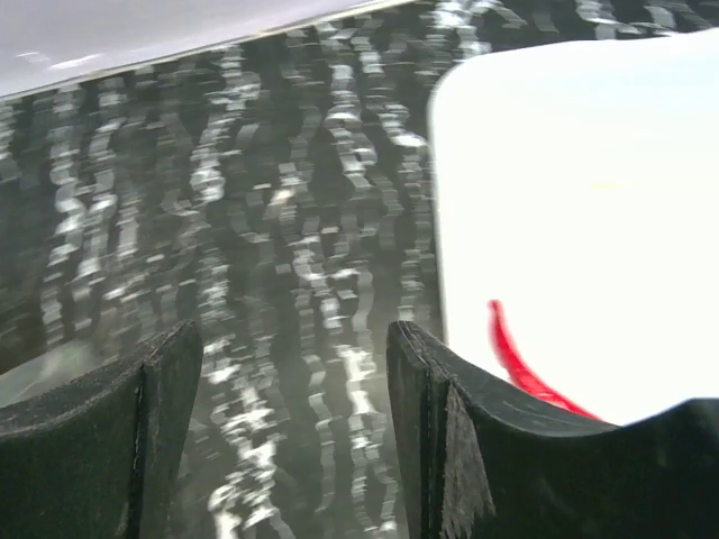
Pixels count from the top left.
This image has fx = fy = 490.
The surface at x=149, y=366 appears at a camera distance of 0.098 metres.
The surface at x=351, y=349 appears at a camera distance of 0.442 metres.
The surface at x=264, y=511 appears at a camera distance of 0.411 metres.
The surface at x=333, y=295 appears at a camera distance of 0.459 metres.
